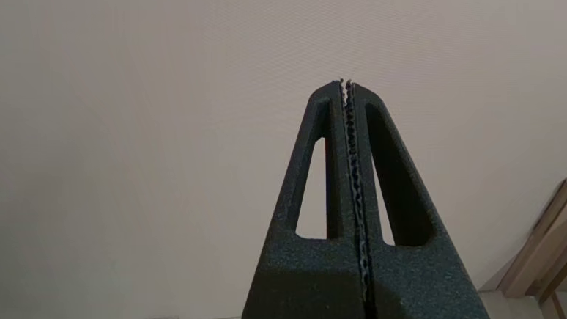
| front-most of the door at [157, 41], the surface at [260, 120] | door at [157, 41] |
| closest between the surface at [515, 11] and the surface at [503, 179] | surface at [515, 11] |
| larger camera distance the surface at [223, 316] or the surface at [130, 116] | surface at [223, 316] |
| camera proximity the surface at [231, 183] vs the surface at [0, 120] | surface at [0, 120] |
